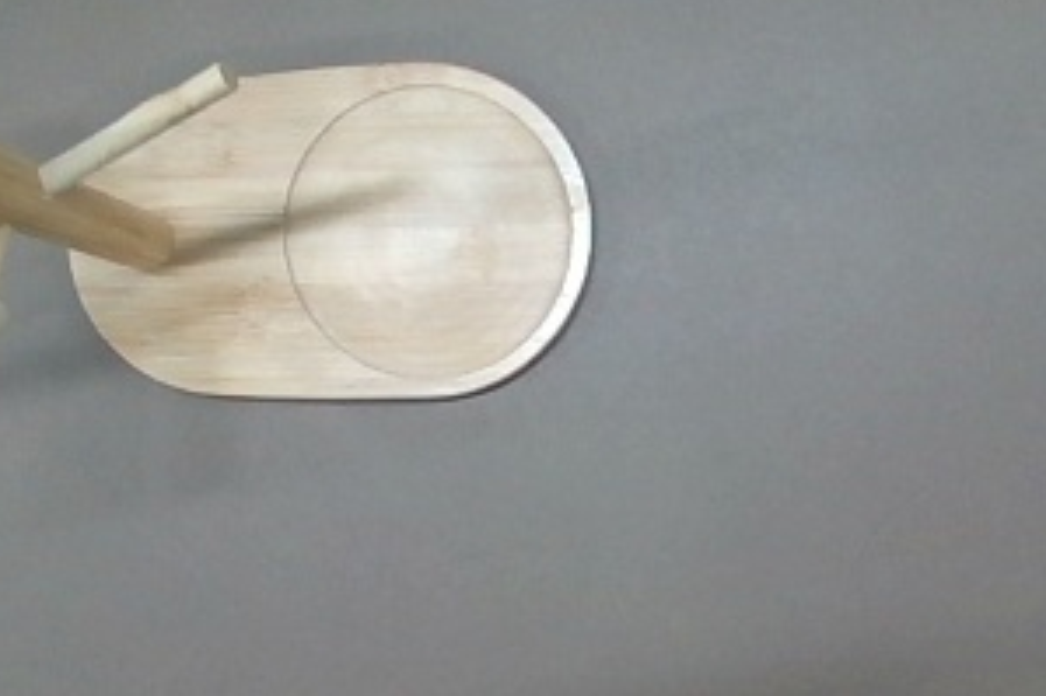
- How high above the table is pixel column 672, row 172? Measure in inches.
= 0.0
